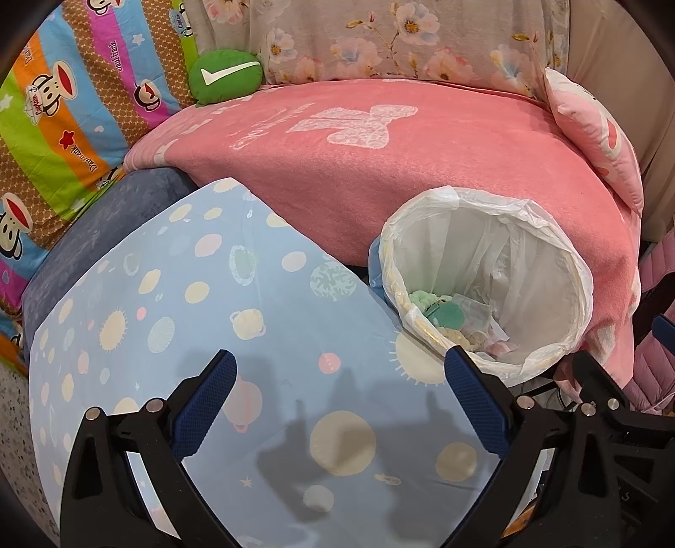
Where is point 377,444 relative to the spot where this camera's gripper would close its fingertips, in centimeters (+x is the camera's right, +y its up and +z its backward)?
(3.0, -9.6, -3.5)

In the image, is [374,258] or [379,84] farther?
[379,84]

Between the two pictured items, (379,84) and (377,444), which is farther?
(379,84)

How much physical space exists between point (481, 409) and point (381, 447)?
12.6 centimetres

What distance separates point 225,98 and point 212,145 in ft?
2.153

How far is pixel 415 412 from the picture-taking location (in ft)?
0.585

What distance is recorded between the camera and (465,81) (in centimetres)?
64.0

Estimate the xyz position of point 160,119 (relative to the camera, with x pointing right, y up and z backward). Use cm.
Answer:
(-75.6, 65.7, -76.4)

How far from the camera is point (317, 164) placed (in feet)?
1.294

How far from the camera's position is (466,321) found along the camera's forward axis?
33.9 cm

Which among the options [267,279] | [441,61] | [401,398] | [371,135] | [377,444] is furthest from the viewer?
[441,61]

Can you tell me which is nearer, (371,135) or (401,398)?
(401,398)

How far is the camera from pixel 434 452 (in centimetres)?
15.5

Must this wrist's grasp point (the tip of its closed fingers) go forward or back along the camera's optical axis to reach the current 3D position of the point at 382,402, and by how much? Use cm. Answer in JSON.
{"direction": "forward", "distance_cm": 5.6}

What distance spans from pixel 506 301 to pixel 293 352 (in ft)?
1.094

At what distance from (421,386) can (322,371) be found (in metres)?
0.084

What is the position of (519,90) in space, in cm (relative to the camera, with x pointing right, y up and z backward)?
(61.7, 62.3, -54.6)

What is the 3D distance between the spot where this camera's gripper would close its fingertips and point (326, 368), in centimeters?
9.3

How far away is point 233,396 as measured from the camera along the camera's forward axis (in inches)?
7.85

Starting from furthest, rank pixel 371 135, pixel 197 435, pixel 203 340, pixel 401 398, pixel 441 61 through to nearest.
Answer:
pixel 441 61 → pixel 371 135 → pixel 203 340 → pixel 401 398 → pixel 197 435

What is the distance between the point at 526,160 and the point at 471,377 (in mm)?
437

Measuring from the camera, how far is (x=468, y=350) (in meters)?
0.316

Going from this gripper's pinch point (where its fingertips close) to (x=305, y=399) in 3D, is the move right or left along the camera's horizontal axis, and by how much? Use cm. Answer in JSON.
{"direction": "left", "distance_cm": 2.7}

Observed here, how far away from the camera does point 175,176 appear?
0.620m

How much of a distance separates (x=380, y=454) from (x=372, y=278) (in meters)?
0.174

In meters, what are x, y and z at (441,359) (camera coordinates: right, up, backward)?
(0.089, -0.074, -0.203)

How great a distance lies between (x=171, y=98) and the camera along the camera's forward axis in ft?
2.492
